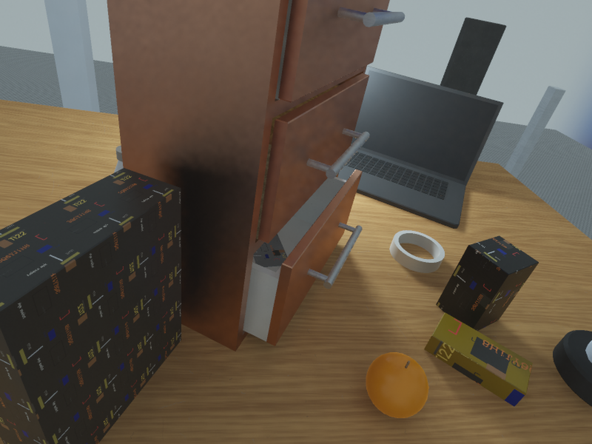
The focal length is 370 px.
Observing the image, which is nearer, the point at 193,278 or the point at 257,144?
the point at 257,144

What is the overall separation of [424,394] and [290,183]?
0.866 ft

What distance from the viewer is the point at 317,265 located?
529 millimetres

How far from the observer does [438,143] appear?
0.967 m

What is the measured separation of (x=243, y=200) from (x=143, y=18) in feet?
0.542

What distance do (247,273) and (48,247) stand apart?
0.186 meters

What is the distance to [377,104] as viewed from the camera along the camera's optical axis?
3.287 feet

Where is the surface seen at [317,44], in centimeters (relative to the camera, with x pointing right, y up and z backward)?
(1.7, 14.5, -30.3)

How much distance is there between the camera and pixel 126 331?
12.84 inches

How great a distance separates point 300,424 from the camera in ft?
1.287

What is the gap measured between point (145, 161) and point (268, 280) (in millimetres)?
175

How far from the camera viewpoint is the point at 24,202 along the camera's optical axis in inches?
24.33

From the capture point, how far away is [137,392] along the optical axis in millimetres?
386

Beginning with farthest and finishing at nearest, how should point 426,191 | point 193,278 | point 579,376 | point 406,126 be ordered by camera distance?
point 406,126, point 426,191, point 579,376, point 193,278

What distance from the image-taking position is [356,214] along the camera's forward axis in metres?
0.770

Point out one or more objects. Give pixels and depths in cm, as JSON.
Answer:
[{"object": "box", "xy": [485, 282], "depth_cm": 50.3}, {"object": "laptop", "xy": [419, 144], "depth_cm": 98.4}]

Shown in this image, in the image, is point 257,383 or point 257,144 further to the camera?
point 257,383

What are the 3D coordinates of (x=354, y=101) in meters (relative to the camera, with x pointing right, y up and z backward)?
(0.079, 0.164, -0.502)
